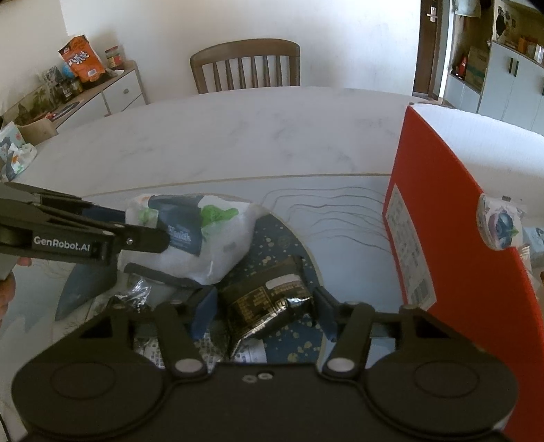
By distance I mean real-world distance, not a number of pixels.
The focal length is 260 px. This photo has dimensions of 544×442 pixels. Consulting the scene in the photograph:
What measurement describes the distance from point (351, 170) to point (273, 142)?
0.10 metres

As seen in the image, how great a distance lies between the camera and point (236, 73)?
3.069 feet

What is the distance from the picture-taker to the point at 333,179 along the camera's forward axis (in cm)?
25.2

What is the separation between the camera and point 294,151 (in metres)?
0.29

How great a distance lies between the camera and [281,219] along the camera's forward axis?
8.68 inches

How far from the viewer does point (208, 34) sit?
2.668ft

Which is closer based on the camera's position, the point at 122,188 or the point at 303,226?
the point at 303,226

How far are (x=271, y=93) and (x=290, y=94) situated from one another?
3.4cm

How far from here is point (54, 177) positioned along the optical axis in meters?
0.33

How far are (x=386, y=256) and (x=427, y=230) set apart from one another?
61mm

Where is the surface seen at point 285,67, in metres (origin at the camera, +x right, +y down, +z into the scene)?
(0.056, -0.612, 0.898)

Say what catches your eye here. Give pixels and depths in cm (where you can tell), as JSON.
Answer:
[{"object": "black foil snack packet", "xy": [268, 303]}, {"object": "wooden chair", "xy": [245, 49], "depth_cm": 83.7}, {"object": "sideboard", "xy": [83, 98], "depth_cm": 64.9}, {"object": "orange shoebox", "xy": [455, 257], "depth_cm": 9.9}]

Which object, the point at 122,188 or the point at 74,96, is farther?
the point at 74,96

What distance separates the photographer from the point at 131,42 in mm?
788

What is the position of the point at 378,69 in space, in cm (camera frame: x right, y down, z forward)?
(45.8, -65.5, 90.9)

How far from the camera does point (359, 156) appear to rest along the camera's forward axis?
27.7 centimetres

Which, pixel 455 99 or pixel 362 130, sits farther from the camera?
pixel 455 99

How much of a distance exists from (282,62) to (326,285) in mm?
976
